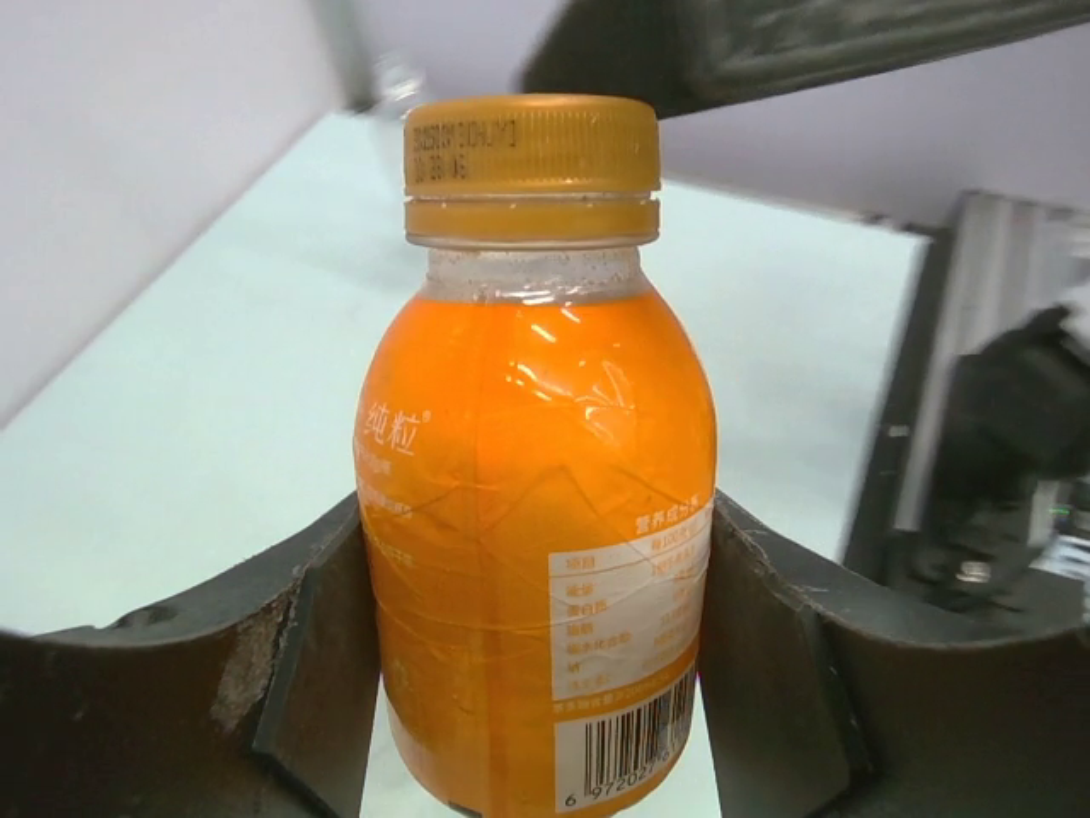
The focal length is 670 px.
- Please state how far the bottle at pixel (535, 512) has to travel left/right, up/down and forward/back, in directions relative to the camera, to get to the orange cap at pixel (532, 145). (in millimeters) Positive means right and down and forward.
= 0, -48, -4
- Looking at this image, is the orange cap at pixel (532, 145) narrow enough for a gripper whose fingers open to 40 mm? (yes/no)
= yes
